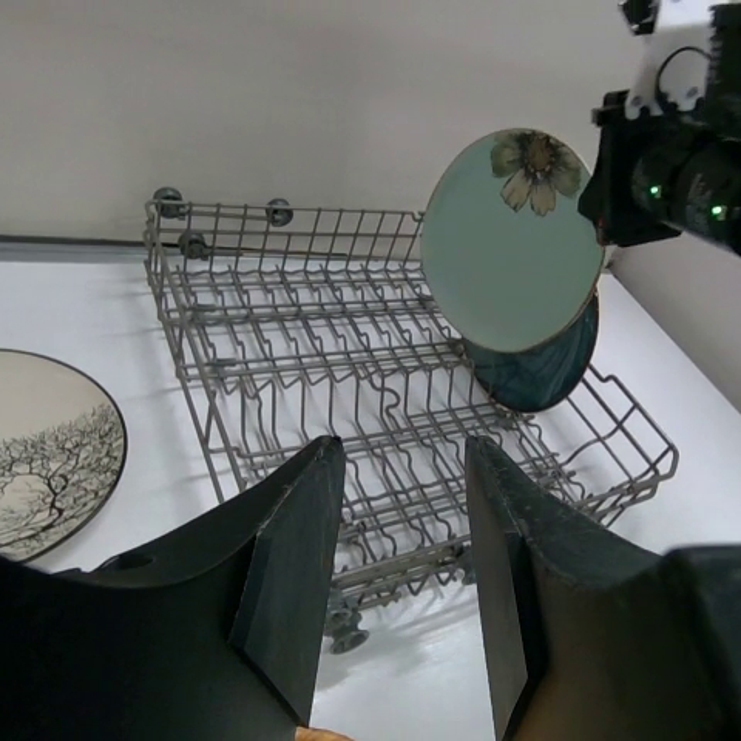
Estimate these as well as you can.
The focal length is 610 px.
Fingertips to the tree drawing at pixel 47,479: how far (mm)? 421 millimetres
